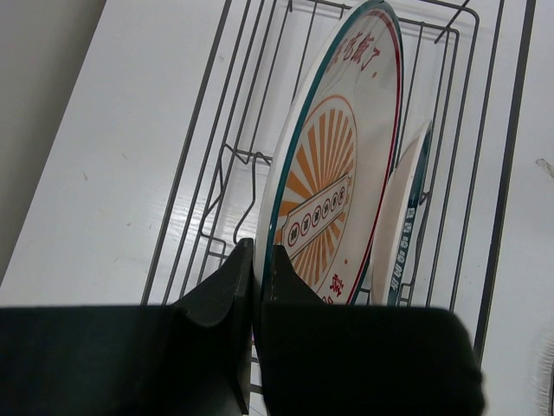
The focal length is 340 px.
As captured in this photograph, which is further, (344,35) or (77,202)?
(77,202)

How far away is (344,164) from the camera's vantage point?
7.76 inches

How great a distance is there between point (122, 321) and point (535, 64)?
0.510 meters

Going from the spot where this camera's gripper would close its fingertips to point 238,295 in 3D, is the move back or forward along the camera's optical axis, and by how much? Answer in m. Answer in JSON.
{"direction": "back", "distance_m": 0.063}

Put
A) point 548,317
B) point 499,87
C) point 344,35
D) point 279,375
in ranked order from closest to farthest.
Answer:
point 279,375 < point 344,35 < point 548,317 < point 499,87

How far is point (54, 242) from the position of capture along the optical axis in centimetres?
36.2

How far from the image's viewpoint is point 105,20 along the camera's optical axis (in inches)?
15.57

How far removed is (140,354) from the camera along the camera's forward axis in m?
0.032

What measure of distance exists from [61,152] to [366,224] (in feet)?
1.110

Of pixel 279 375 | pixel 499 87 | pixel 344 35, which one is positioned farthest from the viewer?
pixel 499 87

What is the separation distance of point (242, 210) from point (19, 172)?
0.247 metres

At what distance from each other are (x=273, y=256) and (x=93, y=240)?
1.023 feet

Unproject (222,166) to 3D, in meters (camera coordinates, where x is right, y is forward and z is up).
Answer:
(-0.059, 0.373, 0.048)

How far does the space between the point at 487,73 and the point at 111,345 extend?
18.69 inches

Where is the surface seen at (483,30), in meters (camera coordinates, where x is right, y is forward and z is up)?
(0.243, 0.397, 0.213)

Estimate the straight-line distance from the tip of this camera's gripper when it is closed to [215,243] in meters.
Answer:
0.221

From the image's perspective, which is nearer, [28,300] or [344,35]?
[344,35]

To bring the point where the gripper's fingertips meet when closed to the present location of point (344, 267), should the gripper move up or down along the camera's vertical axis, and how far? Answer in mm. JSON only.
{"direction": "down", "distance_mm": 23}

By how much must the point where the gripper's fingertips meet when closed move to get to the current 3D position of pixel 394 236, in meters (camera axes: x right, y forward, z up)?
(0.071, 0.039, 0.003)

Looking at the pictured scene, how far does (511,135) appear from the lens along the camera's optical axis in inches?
14.96

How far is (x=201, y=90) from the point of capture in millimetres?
385

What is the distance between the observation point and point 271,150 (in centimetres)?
37.5

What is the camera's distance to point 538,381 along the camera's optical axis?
34.5 centimetres

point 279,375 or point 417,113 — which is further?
point 417,113

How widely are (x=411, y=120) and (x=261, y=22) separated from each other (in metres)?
0.206

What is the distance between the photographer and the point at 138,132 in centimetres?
37.9

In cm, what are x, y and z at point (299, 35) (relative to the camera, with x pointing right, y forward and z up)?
(2.7, 39.3, 20.3)
